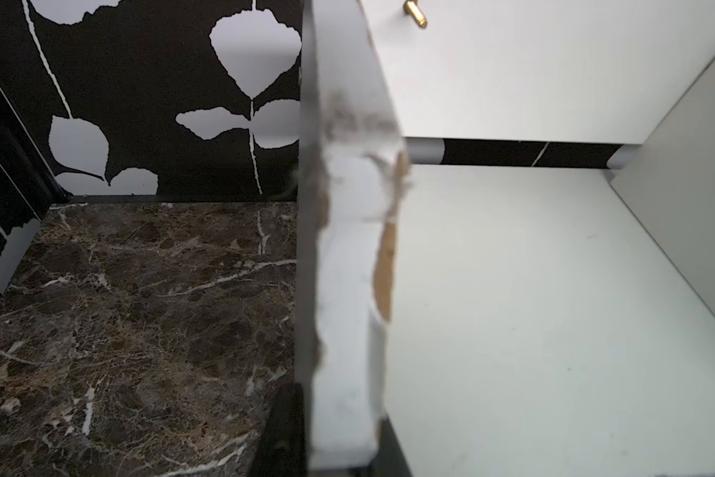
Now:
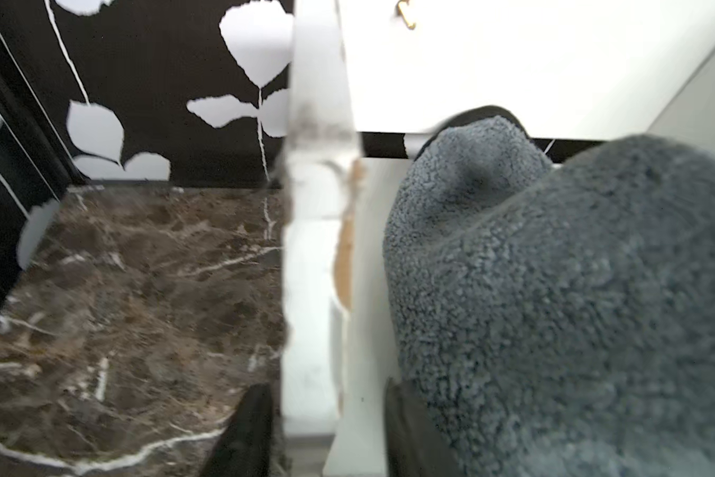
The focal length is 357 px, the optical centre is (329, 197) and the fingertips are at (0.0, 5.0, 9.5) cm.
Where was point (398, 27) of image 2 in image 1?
[408, 26]
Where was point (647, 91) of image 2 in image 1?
[652, 96]
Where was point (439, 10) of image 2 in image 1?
[449, 10]
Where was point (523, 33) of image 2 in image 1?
[535, 39]
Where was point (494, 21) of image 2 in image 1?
[506, 28]
